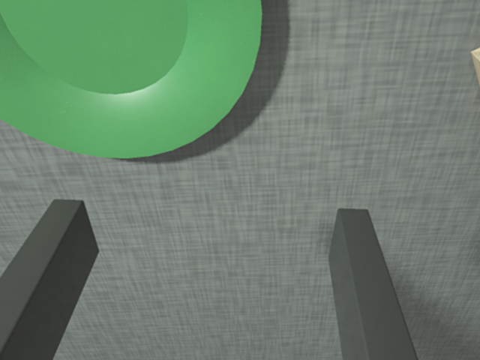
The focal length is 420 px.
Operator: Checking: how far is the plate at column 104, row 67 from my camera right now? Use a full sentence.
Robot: From where the picture was taken, the plate at column 104, row 67 is about 19.9 centimeters away.
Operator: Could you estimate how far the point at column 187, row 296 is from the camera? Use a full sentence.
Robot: The distance between the lens and the point at column 187, row 296 is 32.4 centimeters.
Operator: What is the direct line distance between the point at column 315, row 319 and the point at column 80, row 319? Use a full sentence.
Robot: The point at column 80, row 319 lies at a distance from the point at column 315, row 319 of about 19.2 centimeters.
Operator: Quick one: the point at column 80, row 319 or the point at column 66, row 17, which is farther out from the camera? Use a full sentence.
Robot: Comparing the point at column 66, row 17 with the point at column 80, row 319, the object at greater depth is the point at column 80, row 319.
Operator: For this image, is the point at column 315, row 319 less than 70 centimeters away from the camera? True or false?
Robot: True
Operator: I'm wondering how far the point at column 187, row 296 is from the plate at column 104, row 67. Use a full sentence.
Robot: Measured in 3D, the distance from the plate at column 104, row 67 to the point at column 187, row 296 is 19.1 centimeters.
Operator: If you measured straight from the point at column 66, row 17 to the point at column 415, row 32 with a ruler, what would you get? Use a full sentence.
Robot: The point at column 415, row 32 lies at a distance from the point at column 66, row 17 of about 15.6 centimeters.
